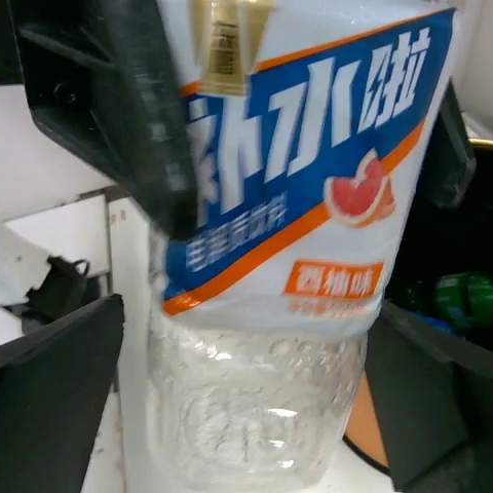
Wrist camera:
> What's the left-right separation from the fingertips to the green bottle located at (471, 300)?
right by 227 mm
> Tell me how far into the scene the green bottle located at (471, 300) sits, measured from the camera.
407 mm
